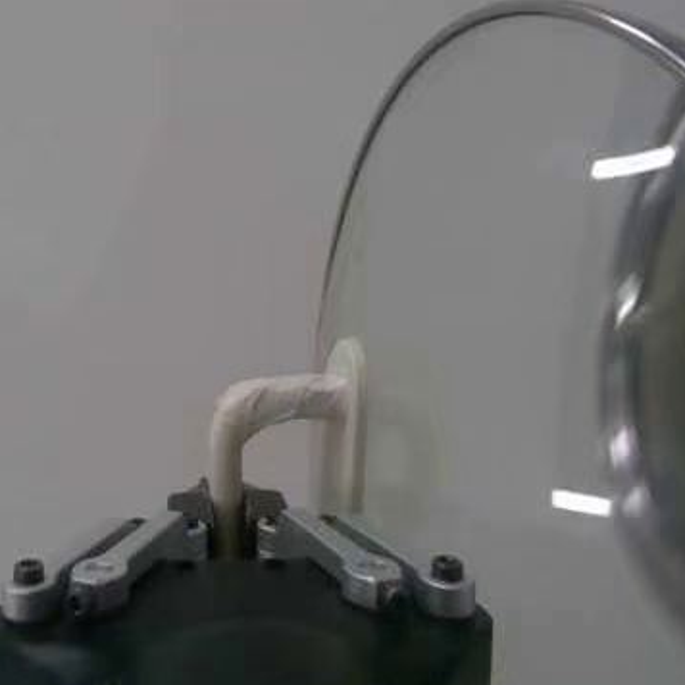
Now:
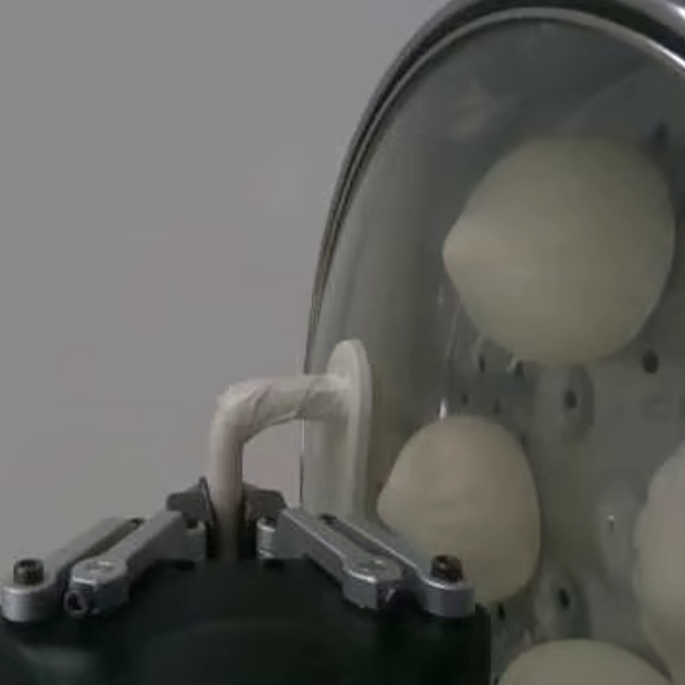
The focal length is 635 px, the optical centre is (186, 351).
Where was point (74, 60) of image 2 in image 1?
out of view
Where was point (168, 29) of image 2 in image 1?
out of view
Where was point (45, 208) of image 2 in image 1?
[332, 76]
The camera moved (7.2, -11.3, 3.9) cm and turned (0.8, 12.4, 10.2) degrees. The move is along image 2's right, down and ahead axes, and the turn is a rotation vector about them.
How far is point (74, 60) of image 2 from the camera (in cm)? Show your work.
In image 1: out of view, so can't triangulate
Estimated depth ≈ 48.8 cm
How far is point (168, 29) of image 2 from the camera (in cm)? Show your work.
In image 1: out of view, so can't triangulate
Estimated depth ≈ 49.6 cm
